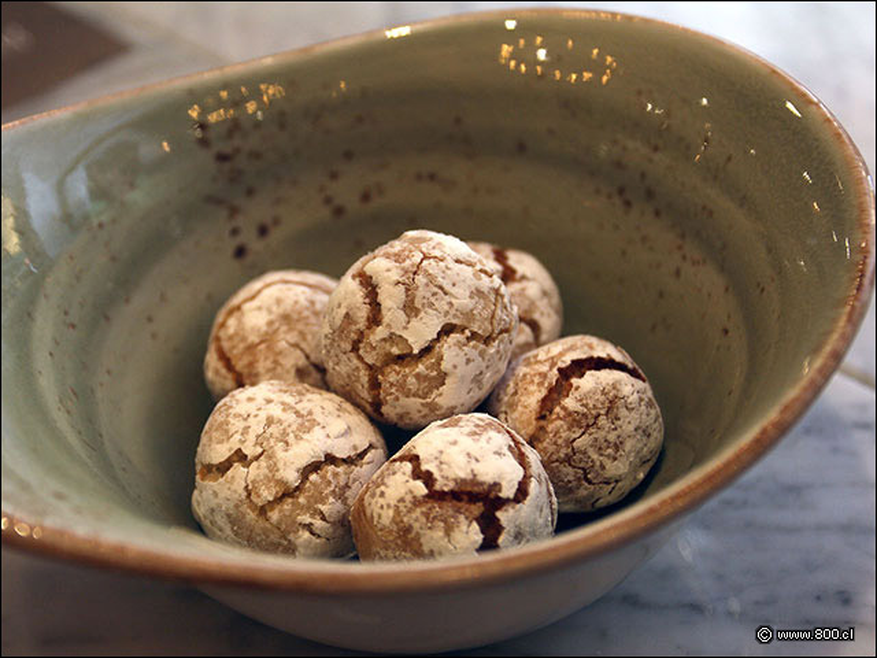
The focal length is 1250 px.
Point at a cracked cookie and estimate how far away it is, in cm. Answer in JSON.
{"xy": [455, 494], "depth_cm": 21.5}
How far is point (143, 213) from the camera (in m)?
0.26
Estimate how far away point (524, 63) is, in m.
0.27
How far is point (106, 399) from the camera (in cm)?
24.6
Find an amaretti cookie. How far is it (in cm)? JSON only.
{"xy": [418, 331], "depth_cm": 23.3}
